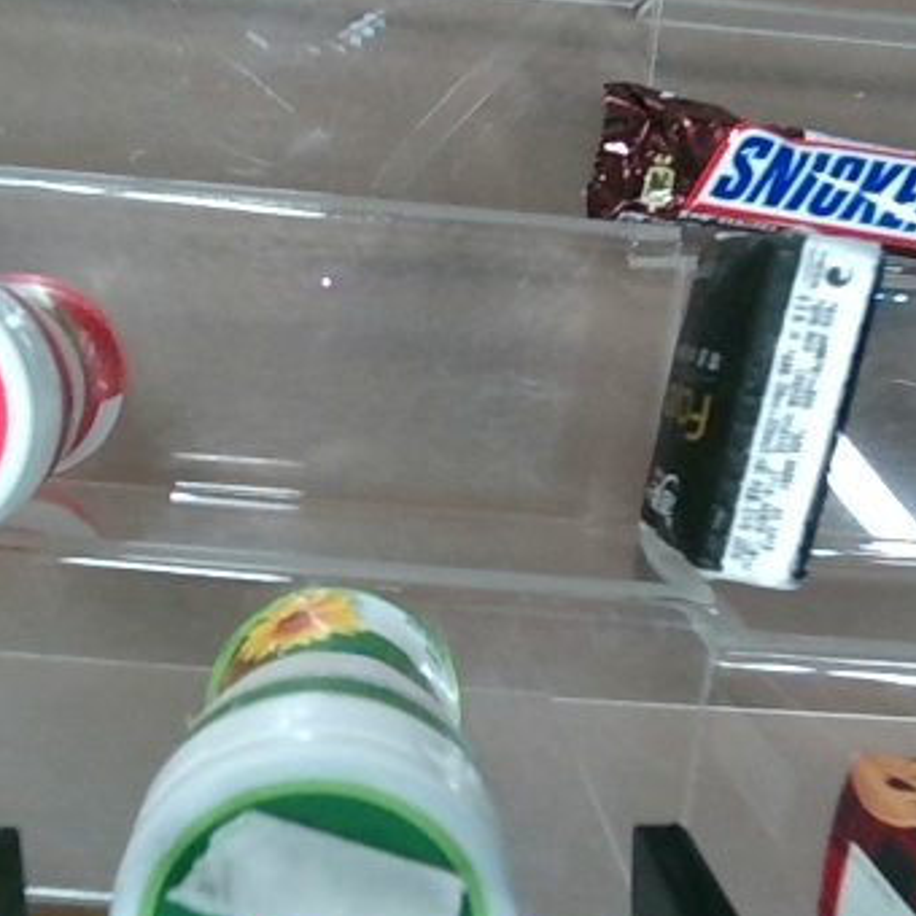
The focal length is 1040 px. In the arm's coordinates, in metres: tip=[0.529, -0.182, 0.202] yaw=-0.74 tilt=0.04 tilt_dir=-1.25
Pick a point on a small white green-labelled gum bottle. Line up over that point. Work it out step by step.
Small white green-labelled gum bottle: pixel (311, 911)
Spot straight below the gripper: (332, 840)
Gap right in the image: about -0.002 m
Gap up in the image: about 0.002 m
Image right, in the arm's axes = (cos(yaw), sin(yaw)) = (cos(-0.74), sin(-0.74)) = (0.738, -0.674)
Image up, in the arm's axes = (-sin(yaw), cos(yaw)) = (0.674, 0.738)
Move = gap right * image right + gap up * image up = -0.002 * (0.738, -0.674) + 0.002 * (0.674, 0.738) = (0.000, 0.003) m
New position = tip + move = (0.529, -0.182) + (0.000, 0.003) = (0.529, -0.179) m
Length of the move = sqrt(0.000^2 + 0.003^2) = 0.003 m
Lined up before the move (within 0.02 m)? 0.003 < 0.02, so yes
